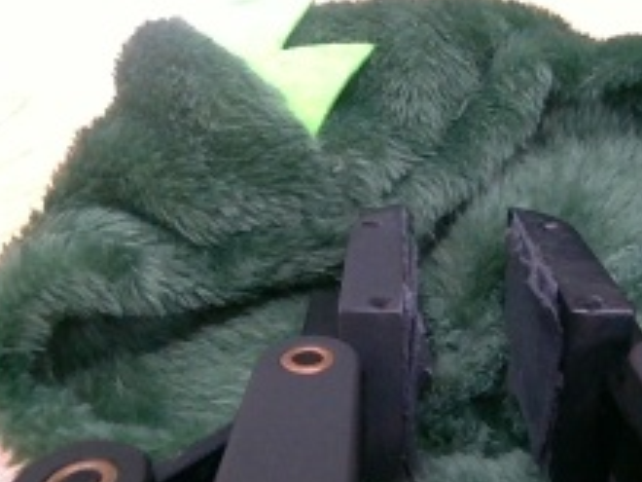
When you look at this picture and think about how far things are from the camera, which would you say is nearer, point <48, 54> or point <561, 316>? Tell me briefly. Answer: Comparing point <48, 54> and point <561, 316>, the smaller distance from the camera belongs to point <561, 316>.
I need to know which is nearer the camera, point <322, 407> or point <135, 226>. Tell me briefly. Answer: Between point <322, 407> and point <135, 226>, the lens is nearest to point <322, 407>.
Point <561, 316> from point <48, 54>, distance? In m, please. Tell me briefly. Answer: The 3D distance between point <561, 316> and point <48, 54> comes to 0.125 m.
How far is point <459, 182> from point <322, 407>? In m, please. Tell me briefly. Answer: In the real scene, point <459, 182> and point <322, 407> are separated by 0.057 m, point to point.
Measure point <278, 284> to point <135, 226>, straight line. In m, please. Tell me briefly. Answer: Straight-line distance, point <278, 284> to point <135, 226>: 0.023 m.
